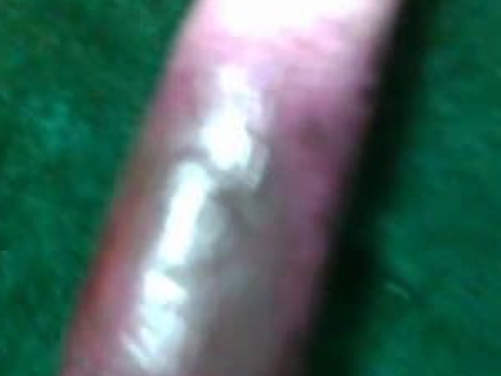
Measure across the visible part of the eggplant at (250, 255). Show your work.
Physical span ≈ 3.8 cm
Edges: (111, 217), (327, 276)
Span in pixels = √((327 − 111)² + (276 − 217)²) = 224 px
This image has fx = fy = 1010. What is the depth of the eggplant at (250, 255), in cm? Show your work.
Depth = focal length × physical span / span in pixels = 1010 × 3.8 / 224 = 17.1 cm
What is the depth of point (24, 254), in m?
0.209
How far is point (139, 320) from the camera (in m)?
0.162
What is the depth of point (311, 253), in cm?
17.0
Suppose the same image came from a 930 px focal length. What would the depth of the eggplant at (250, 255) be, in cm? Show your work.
Depth = focal length × physical span / span in pixels = 930 × 3.8 / 224 = 15.8 cm
